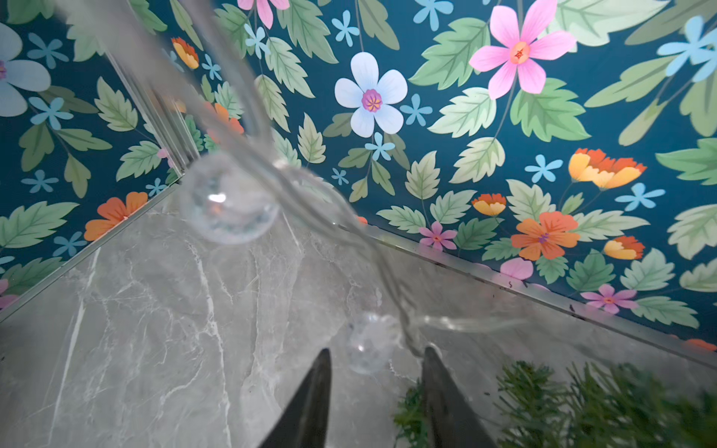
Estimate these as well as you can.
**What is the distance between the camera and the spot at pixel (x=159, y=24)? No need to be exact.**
Around 0.33 m

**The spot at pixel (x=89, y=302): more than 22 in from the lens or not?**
No

